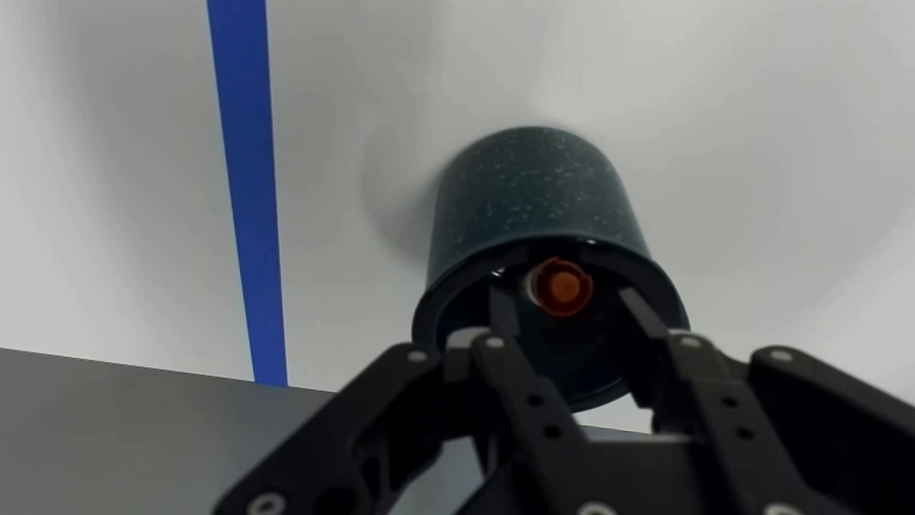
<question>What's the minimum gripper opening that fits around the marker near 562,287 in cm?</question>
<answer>2.0 centimetres</answer>
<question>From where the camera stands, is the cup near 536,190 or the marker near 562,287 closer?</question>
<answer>The marker</answer>
